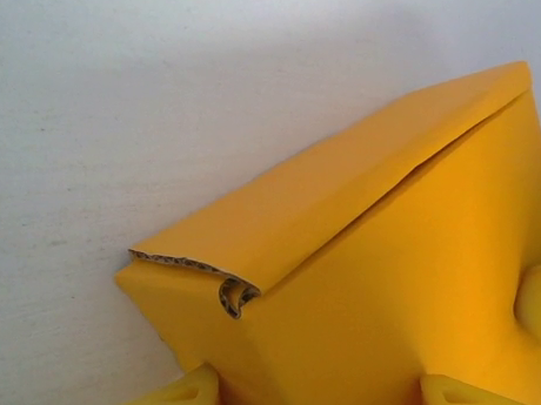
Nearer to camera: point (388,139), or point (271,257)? Point (271,257).
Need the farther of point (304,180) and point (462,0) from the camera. Point (462,0).
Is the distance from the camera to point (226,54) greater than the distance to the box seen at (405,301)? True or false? True.
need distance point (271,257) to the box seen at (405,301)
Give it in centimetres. 3.2cm.
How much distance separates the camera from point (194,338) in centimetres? 8.4cm.
